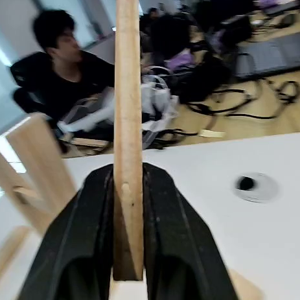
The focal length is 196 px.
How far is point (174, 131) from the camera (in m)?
0.492
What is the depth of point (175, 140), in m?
0.462
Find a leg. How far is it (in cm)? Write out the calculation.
Pixel: (128, 118)
Opposite edges: (114, 134), (141, 134)
Span in pixels = 141 - 114 = 27 px
True span ≈ 1.3 cm
Distance from the camera = focal length · true span / span in pixels = 196 · 1.3 / 27 = 9.4 cm
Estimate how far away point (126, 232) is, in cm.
7.4
